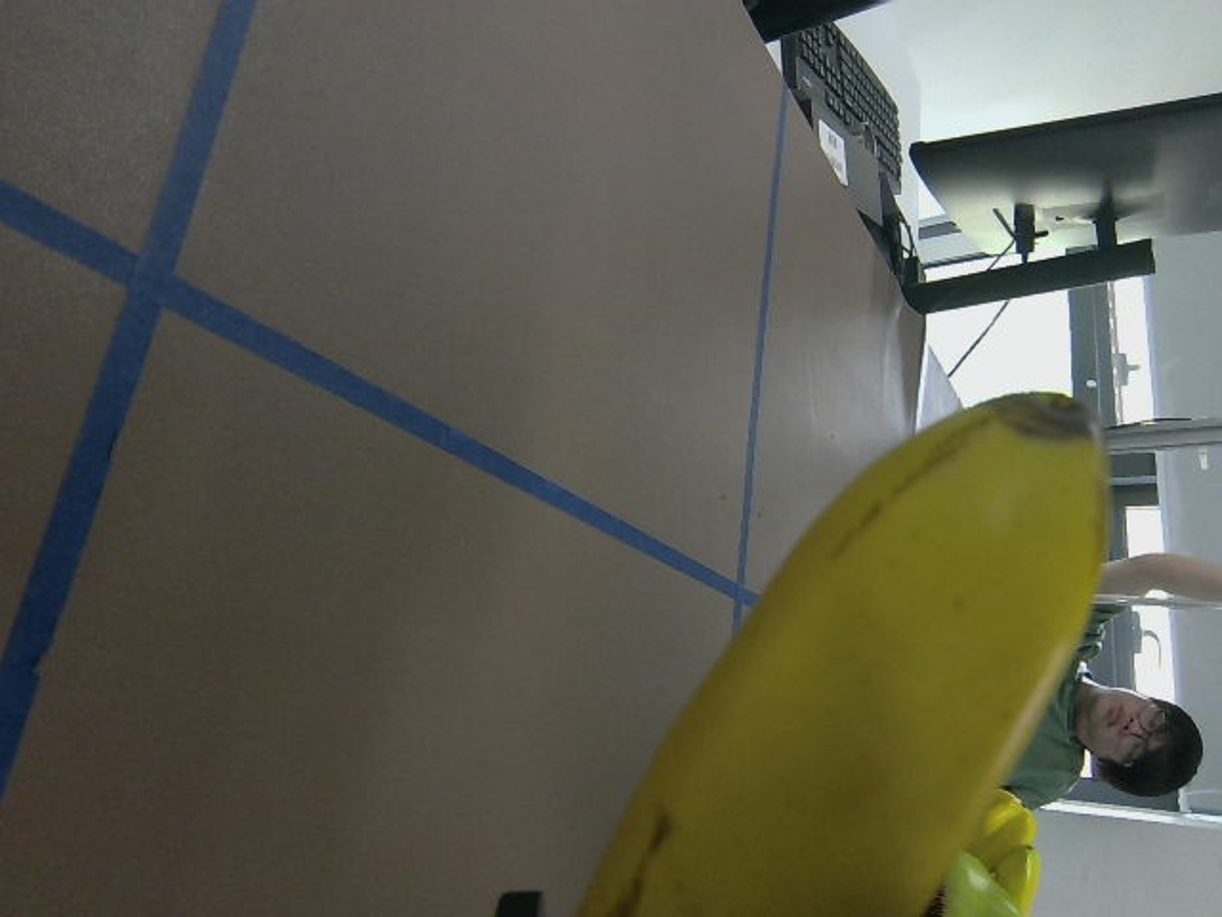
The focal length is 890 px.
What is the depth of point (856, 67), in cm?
118.1
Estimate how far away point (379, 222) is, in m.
0.315
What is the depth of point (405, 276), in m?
0.325
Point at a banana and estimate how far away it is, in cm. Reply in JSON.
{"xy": [850, 734], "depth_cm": 11.0}
